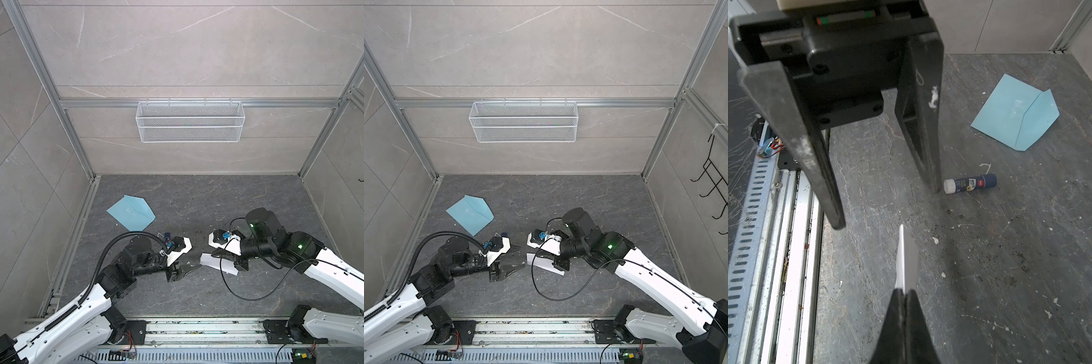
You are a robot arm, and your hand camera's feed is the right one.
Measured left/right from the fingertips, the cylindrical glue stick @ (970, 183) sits 12.5 centimeters to the right.
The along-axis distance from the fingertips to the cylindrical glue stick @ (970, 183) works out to 27.3 centimeters.
